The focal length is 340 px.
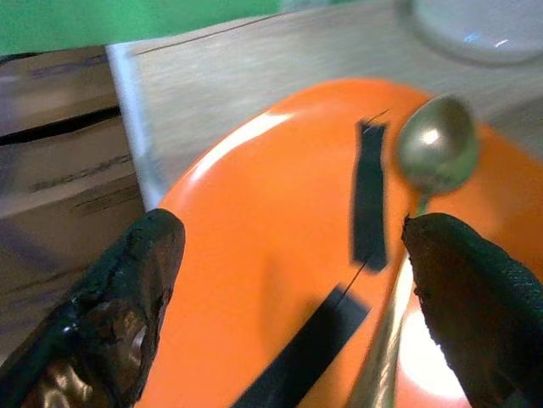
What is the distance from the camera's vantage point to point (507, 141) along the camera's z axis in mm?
184

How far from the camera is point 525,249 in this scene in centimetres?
15.5

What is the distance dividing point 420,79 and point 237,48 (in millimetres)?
133

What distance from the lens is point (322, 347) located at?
133mm

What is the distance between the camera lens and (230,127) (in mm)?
209

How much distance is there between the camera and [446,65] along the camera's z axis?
0.803 feet

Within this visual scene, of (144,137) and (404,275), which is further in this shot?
(144,137)

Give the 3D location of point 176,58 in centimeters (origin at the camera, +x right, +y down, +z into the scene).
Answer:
(-7.1, -10.5, 25.4)

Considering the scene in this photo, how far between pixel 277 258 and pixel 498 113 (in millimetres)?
163

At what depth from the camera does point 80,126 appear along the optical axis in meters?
0.476

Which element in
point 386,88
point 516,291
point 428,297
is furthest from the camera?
point 386,88

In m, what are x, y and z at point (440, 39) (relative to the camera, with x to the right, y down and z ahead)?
(0.126, -0.120, 0.256)

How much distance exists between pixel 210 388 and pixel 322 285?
0.059 m

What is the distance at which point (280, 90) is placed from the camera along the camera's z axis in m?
0.230

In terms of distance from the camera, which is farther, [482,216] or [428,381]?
[482,216]

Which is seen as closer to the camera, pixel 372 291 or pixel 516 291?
pixel 516 291

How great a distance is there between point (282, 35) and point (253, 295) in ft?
0.677

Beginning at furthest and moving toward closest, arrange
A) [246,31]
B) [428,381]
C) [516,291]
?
[246,31], [428,381], [516,291]

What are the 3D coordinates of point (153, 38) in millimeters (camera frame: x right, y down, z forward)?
(-94, -129, 274)

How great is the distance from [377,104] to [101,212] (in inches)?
14.66

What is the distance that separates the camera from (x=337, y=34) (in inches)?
10.45

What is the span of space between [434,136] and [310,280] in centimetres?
9.7

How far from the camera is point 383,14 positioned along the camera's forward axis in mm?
279
